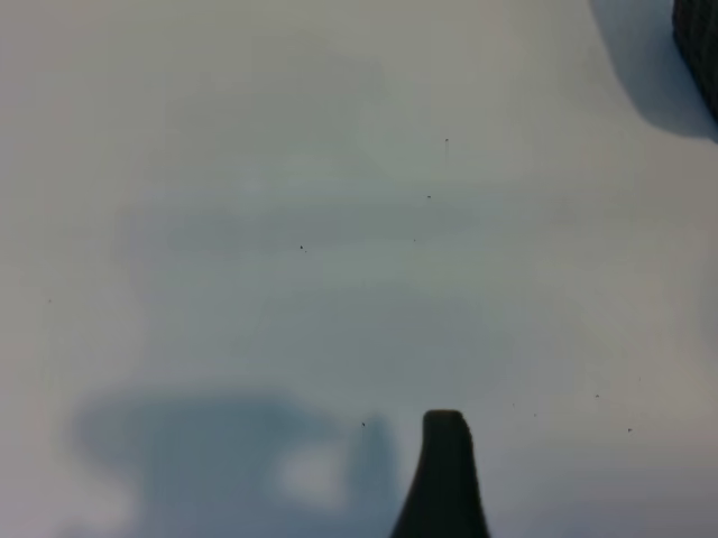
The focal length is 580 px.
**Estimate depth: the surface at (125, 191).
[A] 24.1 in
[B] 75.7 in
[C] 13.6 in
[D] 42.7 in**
C

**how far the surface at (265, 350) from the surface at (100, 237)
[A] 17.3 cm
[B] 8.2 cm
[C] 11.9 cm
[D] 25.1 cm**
C

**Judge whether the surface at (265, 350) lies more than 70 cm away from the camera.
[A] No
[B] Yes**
A

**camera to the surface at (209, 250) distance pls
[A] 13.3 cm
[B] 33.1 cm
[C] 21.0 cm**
B

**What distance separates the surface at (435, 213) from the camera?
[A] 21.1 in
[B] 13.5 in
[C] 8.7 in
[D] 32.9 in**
B

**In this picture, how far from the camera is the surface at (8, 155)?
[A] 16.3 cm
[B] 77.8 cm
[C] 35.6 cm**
C

